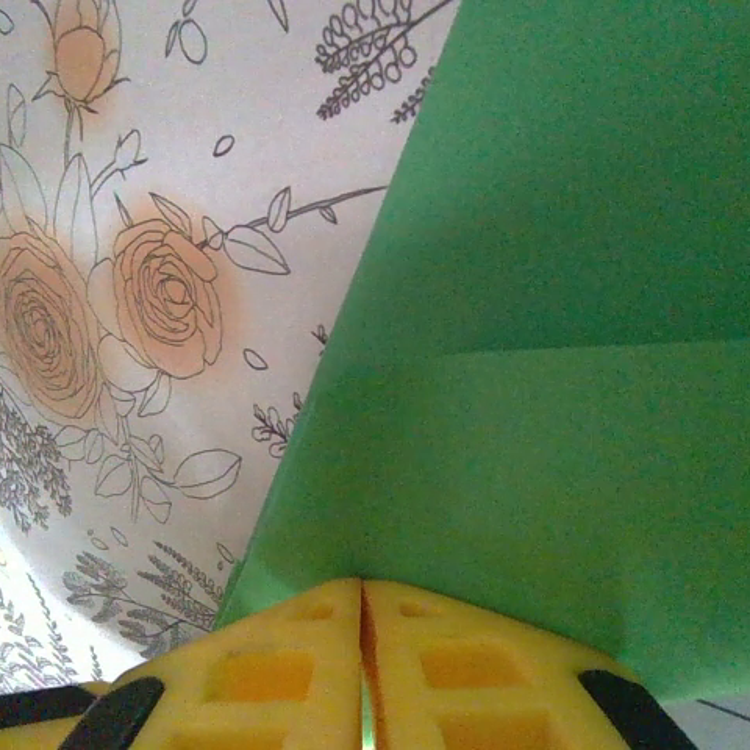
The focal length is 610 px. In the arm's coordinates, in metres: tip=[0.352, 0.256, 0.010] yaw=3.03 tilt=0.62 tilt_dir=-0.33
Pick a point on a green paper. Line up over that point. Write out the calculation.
Green paper: pixel (575, 425)
Going straight down, the gripper lands at: (371, 607)
Gap right in the picture: about 0.028 m
Gap up in the picture: about 0.037 m
Picture right, in the arm's axes = (cos(yaw), sin(yaw)) = (cos(3.03), sin(3.03)) = (-0.994, 0.111)
Picture up, in the arm's axes = (-sin(yaw), cos(yaw)) = (-0.111, -0.994)
Move = gap right * picture right + gap up * picture up = 0.028 * (-0.994, 0.111) + 0.037 * (-0.111, -0.994) = (-0.032, -0.034) m
Goal = tip + move = (0.352, 0.256) + (-0.032, -0.034) = (0.320, 0.222) m
Length of the move = sqrt((-0.032)^2 + (-0.034)^2) = 0.047 m
Lined up already (within 0.02 m)? 0.047 >= 0.02, so no
